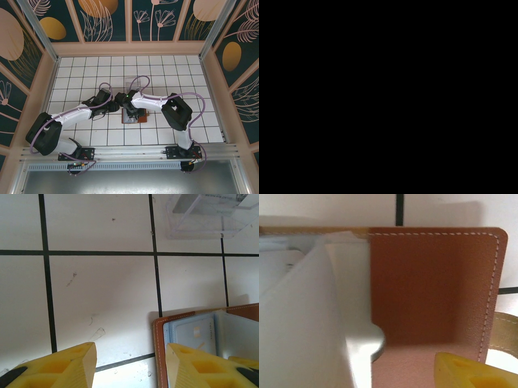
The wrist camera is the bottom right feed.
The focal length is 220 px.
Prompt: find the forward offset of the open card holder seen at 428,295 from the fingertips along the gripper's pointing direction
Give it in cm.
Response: 1.9 cm

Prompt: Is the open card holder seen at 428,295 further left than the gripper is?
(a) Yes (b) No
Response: b

